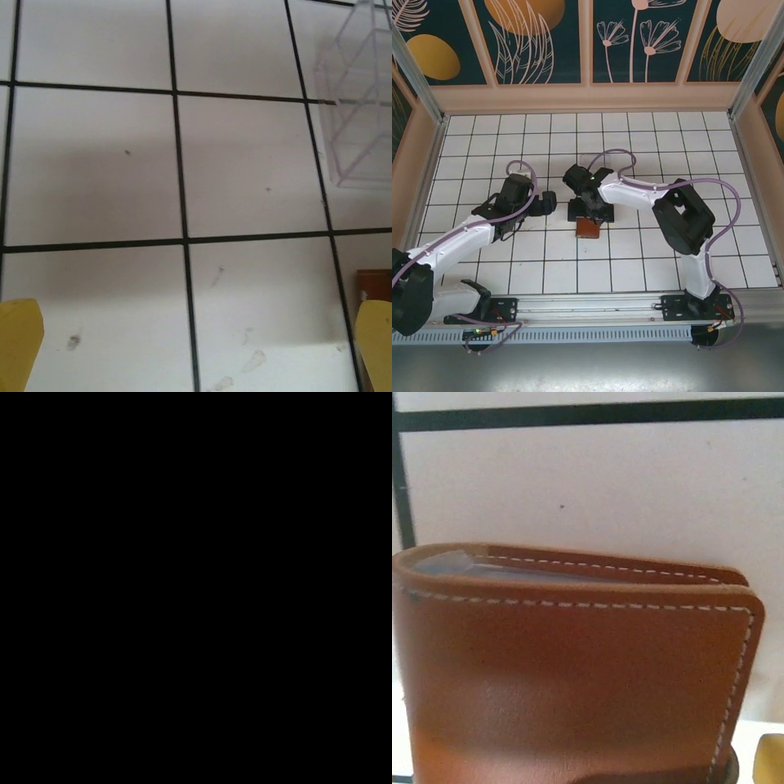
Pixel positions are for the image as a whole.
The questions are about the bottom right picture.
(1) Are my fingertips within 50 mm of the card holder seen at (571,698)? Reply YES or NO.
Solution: YES.
